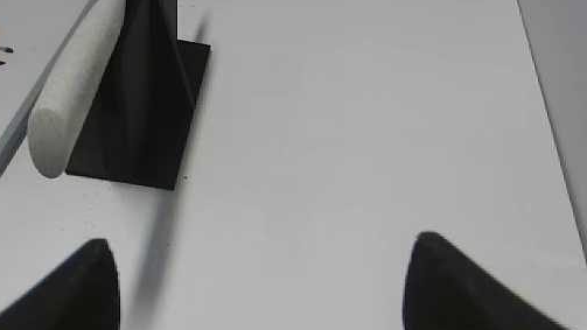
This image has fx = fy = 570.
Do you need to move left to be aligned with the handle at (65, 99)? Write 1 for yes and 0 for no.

1

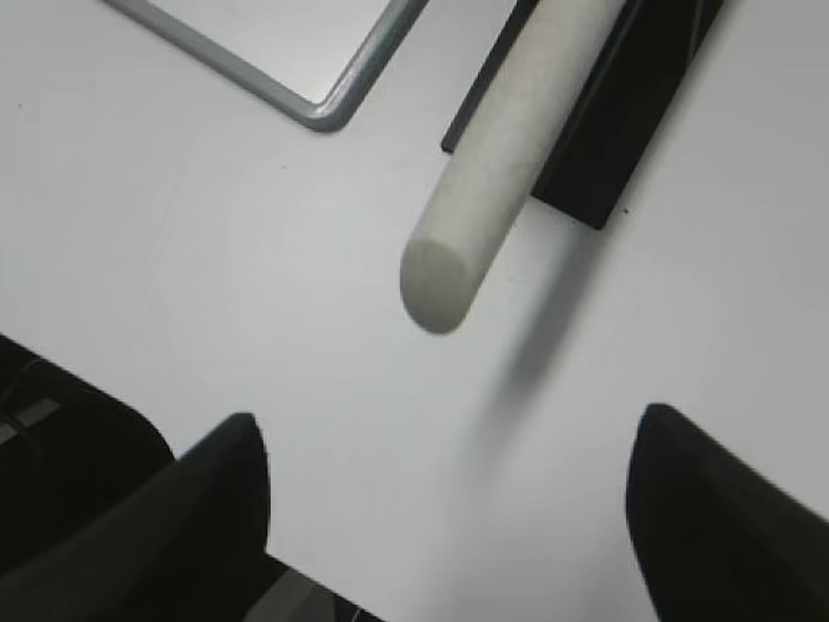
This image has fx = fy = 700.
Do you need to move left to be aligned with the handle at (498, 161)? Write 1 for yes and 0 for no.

0

